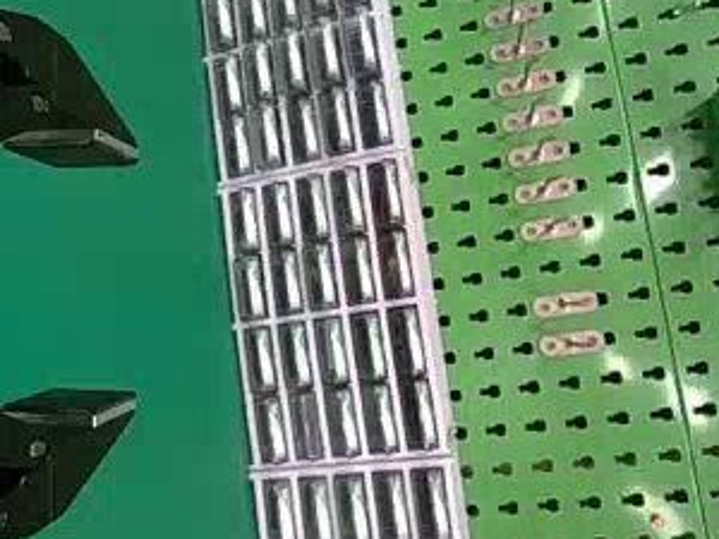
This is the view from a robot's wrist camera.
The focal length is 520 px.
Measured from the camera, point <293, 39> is 596 mm away.
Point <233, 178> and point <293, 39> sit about 174 mm from each other.
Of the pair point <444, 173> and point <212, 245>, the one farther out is point <444, 173>.
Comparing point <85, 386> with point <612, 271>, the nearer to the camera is point <85, 386>.
